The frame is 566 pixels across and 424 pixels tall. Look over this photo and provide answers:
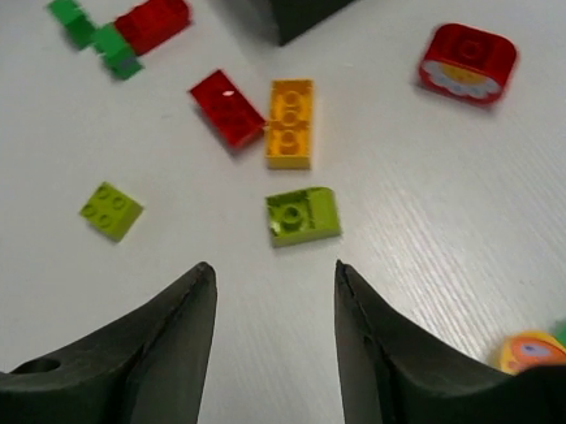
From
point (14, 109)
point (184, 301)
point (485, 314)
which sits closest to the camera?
point (184, 301)

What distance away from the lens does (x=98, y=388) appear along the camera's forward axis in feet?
0.204

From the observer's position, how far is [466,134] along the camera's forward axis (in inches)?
14.51

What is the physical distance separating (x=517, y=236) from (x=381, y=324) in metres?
0.279

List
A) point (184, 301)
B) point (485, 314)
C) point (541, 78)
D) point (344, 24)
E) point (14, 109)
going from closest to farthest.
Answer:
point (184, 301)
point (485, 314)
point (541, 78)
point (344, 24)
point (14, 109)

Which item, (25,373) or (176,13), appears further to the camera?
(176,13)

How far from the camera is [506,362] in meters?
0.287

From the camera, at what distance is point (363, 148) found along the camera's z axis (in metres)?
0.379

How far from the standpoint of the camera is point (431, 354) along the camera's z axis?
0.083 metres

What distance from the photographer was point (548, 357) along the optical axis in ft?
0.929

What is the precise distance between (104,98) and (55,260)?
0.142 meters

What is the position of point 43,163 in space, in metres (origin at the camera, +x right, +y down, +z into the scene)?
(-0.197, -0.040, 0.424)

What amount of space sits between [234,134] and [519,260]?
0.218m

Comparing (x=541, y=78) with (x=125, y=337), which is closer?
(x=125, y=337)

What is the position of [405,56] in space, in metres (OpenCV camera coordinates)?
(0.096, -0.122, 0.398)

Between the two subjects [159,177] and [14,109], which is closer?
[159,177]

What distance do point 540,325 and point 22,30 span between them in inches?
19.61

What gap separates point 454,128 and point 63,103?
32.4 cm

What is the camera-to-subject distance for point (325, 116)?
0.394 m

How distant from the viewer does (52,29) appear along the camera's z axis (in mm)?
471

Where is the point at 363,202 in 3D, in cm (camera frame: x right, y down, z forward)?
(5.8, -0.7, 36.6)

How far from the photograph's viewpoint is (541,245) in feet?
1.097

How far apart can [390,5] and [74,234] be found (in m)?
0.312
